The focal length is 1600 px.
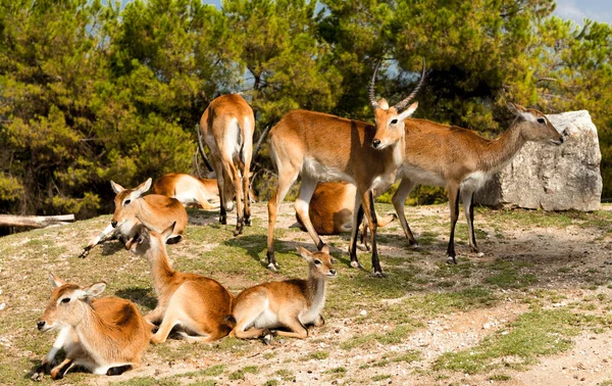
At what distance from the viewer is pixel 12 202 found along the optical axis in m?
39.8

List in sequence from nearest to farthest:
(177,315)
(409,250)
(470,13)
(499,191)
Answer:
(177,315) < (409,250) < (499,191) < (470,13)

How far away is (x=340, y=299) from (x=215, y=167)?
815 centimetres

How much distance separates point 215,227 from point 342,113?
18.7m

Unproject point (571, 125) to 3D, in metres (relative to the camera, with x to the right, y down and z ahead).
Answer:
(4.24, -1.08, 25.47)

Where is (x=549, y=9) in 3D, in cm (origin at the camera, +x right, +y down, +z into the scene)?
(583, -439, 3828)

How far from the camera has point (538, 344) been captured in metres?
12.7

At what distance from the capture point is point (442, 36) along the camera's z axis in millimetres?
36344

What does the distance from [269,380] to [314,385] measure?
39cm

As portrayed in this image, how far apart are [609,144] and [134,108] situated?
1198 cm

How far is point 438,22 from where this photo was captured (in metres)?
36.3

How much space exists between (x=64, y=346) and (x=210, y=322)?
5.25 ft

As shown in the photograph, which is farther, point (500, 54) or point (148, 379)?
point (500, 54)

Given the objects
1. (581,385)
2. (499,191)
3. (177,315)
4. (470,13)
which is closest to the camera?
(581,385)

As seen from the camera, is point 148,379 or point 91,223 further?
point 91,223

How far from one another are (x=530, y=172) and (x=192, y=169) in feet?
46.2

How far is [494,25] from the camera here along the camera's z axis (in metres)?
36.1

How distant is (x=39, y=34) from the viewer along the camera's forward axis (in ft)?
124

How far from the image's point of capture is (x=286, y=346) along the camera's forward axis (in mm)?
13859

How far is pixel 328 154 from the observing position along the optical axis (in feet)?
63.8

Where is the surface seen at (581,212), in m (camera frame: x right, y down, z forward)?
(4.37, 0.31, 25.27)

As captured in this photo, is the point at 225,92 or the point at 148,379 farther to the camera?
the point at 225,92

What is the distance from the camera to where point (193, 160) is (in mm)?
37781
